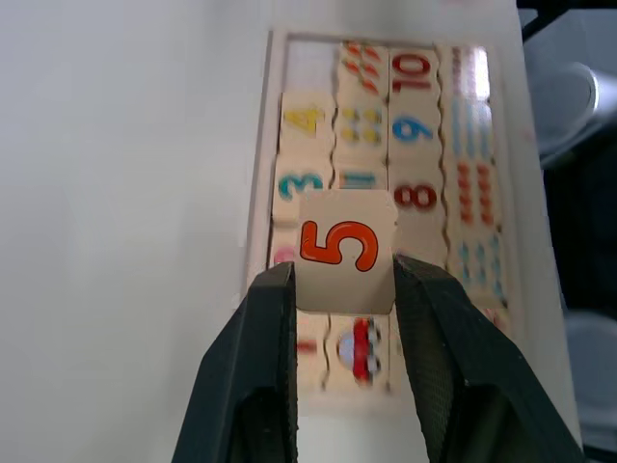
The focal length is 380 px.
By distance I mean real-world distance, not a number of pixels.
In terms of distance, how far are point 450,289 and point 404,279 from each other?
0.051 feet

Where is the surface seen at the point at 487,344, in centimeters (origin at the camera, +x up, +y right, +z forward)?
(-1.9, 3.0, 6.3)

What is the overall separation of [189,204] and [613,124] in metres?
0.372

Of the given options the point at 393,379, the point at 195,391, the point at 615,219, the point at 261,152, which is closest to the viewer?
the point at 195,391

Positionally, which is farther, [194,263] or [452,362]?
[194,263]

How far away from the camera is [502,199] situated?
0.192 m

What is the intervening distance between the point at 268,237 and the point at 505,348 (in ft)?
0.422

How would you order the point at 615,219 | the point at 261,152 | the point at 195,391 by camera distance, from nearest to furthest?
the point at 195,391, the point at 261,152, the point at 615,219

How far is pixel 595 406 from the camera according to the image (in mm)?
291

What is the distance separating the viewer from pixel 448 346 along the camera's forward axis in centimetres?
6.3

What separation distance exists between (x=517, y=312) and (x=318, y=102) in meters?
0.143

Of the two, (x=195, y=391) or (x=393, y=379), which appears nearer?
(x=195, y=391)

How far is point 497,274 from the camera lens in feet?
0.590

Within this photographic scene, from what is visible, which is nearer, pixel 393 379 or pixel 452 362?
pixel 452 362

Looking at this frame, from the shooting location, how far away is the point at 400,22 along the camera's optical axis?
0.223 metres

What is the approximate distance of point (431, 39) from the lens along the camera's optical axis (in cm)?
22.0

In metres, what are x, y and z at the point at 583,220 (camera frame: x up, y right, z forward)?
(0.009, 0.246, 0.334)

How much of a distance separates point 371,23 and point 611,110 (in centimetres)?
25.7

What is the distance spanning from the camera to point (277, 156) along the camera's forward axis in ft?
0.625

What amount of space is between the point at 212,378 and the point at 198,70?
18.8 cm

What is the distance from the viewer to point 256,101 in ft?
0.664

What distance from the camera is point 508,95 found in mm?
211

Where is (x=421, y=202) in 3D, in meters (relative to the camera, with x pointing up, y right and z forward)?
(0.014, 0.056, 0.186)
